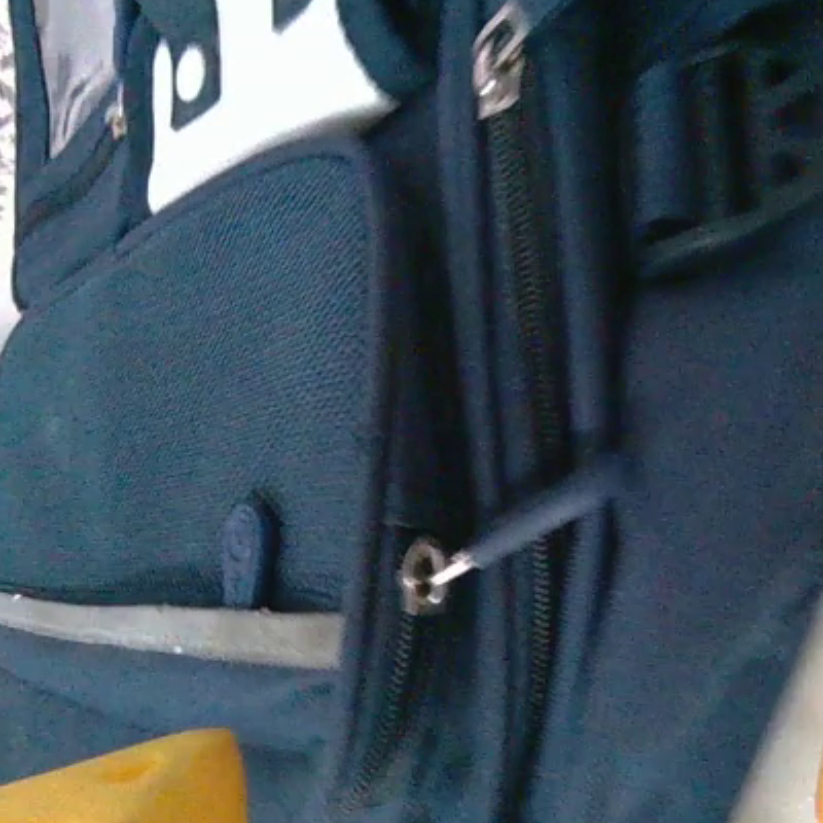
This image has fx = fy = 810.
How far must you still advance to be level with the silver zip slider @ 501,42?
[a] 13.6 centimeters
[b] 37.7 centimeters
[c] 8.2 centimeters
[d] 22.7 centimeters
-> c
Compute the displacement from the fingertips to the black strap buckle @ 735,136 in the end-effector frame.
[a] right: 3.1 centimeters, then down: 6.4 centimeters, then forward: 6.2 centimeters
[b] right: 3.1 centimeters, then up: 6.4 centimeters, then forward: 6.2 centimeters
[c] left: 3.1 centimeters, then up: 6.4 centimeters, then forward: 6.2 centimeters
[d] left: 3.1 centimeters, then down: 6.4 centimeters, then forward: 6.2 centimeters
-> b
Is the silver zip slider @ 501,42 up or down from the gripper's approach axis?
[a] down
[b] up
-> b
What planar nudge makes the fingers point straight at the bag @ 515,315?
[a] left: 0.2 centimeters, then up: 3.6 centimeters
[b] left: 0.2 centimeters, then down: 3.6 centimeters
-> a
